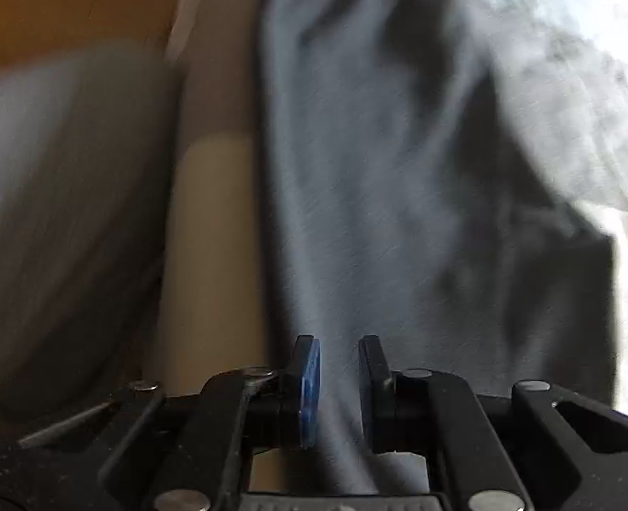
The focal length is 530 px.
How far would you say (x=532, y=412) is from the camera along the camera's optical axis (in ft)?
0.263

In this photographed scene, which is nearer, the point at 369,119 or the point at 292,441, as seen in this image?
the point at 292,441

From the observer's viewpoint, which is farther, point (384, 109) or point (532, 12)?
point (532, 12)

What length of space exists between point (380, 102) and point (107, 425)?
0.876ft

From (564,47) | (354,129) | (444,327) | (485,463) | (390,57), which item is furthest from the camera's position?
(564,47)

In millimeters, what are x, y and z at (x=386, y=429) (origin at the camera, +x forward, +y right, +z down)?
(99, 14, 34)

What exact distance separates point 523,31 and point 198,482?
49.7 cm

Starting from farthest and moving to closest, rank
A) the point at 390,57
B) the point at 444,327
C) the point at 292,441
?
1. the point at 390,57
2. the point at 444,327
3. the point at 292,441

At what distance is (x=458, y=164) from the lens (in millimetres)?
306

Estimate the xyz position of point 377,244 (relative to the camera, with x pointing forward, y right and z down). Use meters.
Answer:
(0.255, 0.031, -0.005)

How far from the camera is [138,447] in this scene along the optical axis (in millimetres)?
75

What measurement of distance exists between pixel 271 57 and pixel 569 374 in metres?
0.240

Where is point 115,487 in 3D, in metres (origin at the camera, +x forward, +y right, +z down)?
(0.065, -0.027, 0.032)

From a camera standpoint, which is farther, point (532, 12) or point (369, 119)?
point (532, 12)

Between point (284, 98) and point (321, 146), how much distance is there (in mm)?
33

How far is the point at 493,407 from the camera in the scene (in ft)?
0.304

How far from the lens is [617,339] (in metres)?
0.299

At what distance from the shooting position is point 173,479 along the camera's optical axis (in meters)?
0.064

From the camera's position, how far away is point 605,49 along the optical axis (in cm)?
51.9

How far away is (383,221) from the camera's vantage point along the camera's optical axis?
0.861ft

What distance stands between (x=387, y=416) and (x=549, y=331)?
0.684 ft

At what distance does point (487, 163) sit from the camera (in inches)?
12.43

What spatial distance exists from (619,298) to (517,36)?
26.2 cm
